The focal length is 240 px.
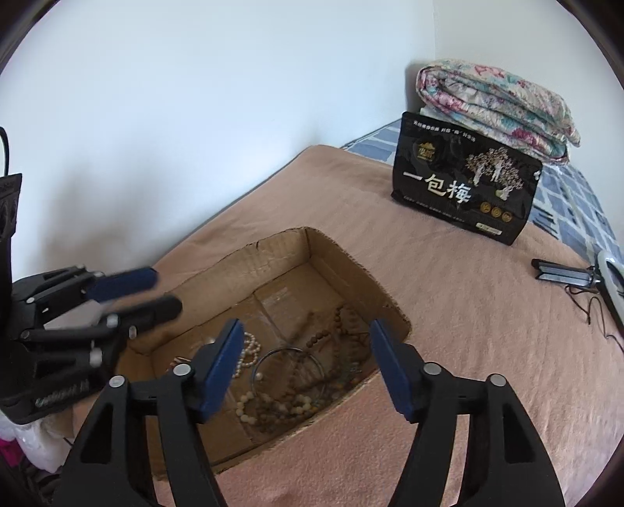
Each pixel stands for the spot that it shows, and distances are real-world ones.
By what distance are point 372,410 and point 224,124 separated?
448 mm

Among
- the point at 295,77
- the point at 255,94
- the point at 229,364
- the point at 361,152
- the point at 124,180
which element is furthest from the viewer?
the point at 361,152

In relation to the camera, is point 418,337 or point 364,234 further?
point 364,234

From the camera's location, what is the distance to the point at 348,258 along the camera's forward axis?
0.735 ft

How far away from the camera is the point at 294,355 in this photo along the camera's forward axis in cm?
22.4

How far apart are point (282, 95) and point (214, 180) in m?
0.22

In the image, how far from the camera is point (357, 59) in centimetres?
48.3

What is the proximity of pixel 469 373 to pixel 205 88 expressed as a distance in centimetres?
51.6

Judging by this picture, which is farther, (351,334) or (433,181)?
(433,181)

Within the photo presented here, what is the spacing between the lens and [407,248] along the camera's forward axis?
309 millimetres

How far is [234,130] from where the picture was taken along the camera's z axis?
366 mm

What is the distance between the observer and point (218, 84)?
0.29 metres

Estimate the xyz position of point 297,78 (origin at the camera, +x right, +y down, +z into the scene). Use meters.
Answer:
(-0.021, -0.377, 0.396)

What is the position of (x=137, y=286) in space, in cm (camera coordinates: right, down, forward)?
(-12.8, 2.1, 14.8)

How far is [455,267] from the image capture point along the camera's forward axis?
27.9cm

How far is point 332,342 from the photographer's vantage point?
0.23 meters

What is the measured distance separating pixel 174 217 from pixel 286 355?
0.958ft
